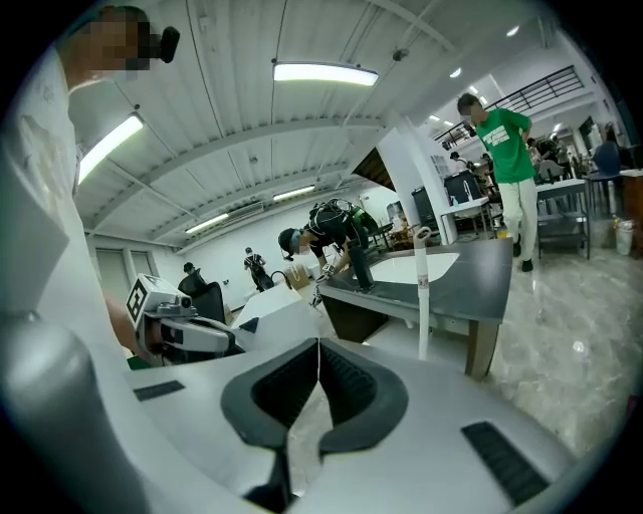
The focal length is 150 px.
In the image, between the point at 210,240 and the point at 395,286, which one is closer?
the point at 395,286

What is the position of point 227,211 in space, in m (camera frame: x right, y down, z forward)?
(-2.385, -1.282, 3.412)

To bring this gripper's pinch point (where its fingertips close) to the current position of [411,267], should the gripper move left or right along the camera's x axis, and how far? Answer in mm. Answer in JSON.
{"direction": "right", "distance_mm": 431}

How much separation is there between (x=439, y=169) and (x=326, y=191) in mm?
3233

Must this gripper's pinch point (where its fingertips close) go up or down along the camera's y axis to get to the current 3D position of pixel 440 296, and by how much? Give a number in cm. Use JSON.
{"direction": "down", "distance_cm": 2.6}

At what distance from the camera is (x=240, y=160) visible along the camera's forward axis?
2.102m

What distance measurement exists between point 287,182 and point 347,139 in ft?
5.264

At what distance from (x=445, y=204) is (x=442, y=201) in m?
0.088

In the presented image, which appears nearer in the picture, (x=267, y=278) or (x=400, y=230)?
(x=400, y=230)

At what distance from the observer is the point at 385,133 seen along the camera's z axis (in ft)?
7.738

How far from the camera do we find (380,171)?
370.4cm

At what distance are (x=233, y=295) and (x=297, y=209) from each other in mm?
3149

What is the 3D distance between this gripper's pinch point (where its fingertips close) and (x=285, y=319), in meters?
1.327

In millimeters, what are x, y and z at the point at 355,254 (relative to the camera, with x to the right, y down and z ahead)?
(112, -24, 496)

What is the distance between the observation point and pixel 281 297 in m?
1.663

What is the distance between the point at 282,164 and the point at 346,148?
146.4 centimetres

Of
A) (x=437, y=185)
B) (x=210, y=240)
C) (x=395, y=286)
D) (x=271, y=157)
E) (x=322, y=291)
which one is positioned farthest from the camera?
(x=210, y=240)

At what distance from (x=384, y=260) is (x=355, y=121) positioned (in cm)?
266.4

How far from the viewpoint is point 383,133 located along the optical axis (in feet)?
7.753

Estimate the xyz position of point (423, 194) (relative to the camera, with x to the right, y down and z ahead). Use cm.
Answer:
(200.7, -132.9, 252.5)

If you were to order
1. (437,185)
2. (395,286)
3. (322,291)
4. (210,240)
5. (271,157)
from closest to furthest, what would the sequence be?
(395,286) < (322,291) < (437,185) < (271,157) < (210,240)

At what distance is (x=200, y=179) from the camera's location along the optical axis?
6.537 ft

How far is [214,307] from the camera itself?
2.893 feet

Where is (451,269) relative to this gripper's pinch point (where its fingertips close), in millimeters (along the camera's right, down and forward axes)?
(393, -30, 264)

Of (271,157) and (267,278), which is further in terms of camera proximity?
(267,278)

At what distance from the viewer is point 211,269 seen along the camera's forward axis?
3783mm

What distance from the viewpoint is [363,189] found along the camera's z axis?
474.2 cm
